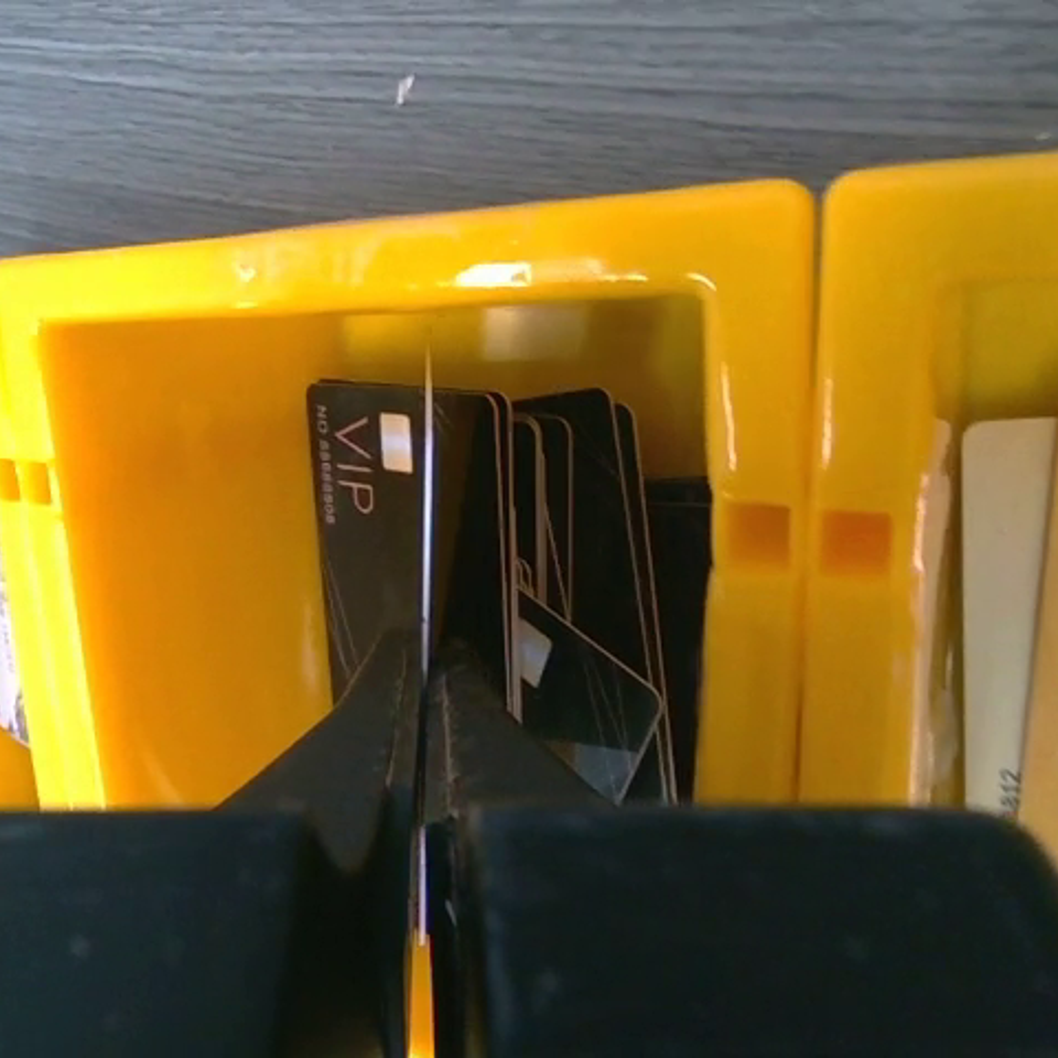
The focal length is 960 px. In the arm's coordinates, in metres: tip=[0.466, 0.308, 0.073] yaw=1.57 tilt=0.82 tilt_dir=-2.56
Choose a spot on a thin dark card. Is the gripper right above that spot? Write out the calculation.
Thin dark card: pixel (591, 704)
Going straight down, the gripper lands at: (500, 612)
Gap right in the picture ≈ 0.018 m
Gap up in the picture ≈ -0.014 m
Picture right, in the arm's axes = (cos(yaw), sin(yaw)) = (cos(1.57), sin(1.57)) = (0.001, 1.000)
Picture up, in the arm's axes = (-sin(yaw), cos(yaw)) = (-1.000, 0.001)
Move = gap right * picture right + gap up * picture up = 0.018 * (0.001, 1.000) + (-0.014) * (-1.000, 0.001) = (0.014, 0.018) m
Target = tip + move = (0.466, 0.308) + (0.014, 0.018) = (0.480, 0.326) m
Length of the move = sqrt(0.014^2 + 0.018^2) = 0.023 m
Lined up (within 0.02 m)? 0.023 >= 0.02, so no
